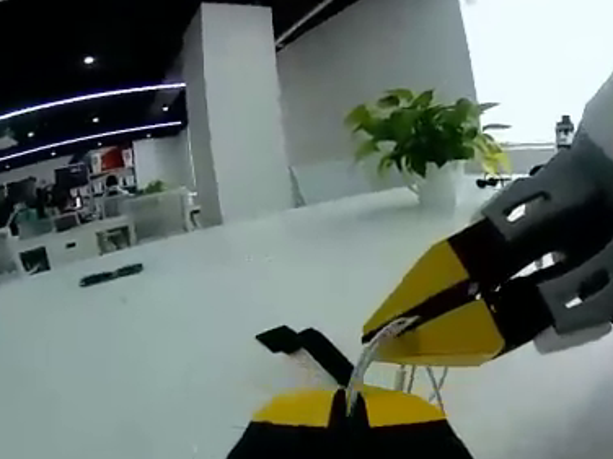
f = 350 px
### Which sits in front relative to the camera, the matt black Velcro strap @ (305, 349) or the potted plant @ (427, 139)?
matt black Velcro strap

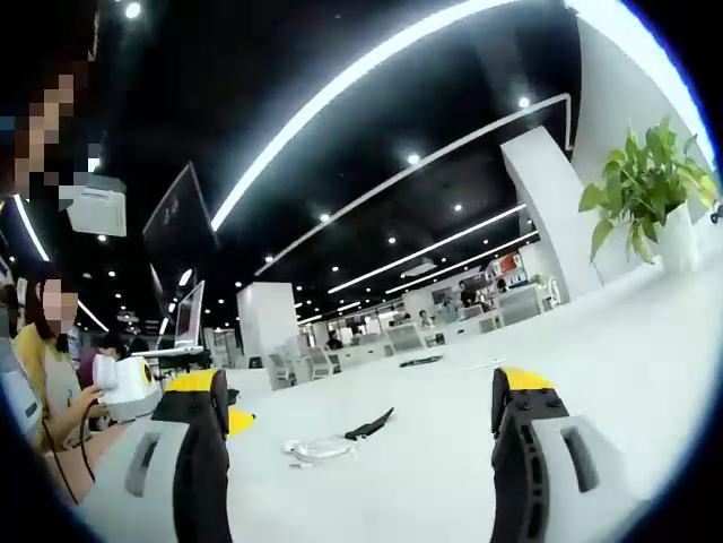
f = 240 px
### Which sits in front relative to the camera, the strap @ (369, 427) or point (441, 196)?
strap @ (369, 427)

